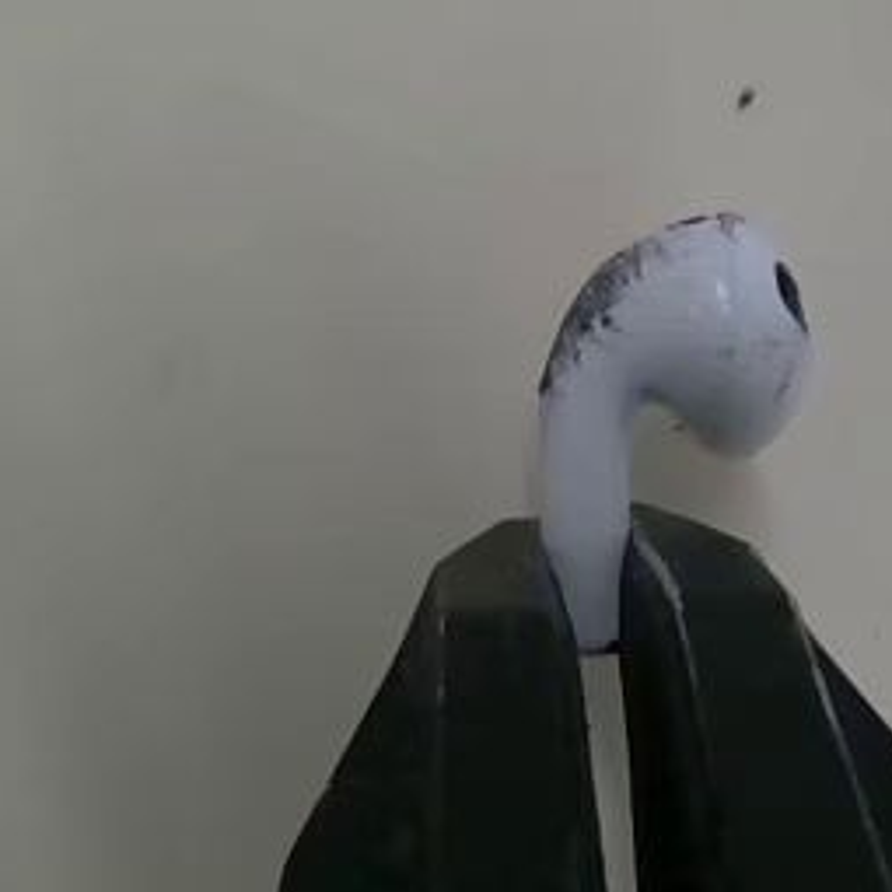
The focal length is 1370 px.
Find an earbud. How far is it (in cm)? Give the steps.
Pixel: (694, 327)
Edge pixels: (542, 533), (771, 245)
Span in pixels = sqrt((771 - 542)^2 + (533 - 245)^2) = 368 px
True span: about 2.4 cm
Distance from the camera = focal length * true span / span in pixels = 1370 * 2.4 / 368 = 8.9 cm
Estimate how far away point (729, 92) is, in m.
0.122
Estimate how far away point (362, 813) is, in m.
0.067
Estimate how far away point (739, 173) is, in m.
0.120
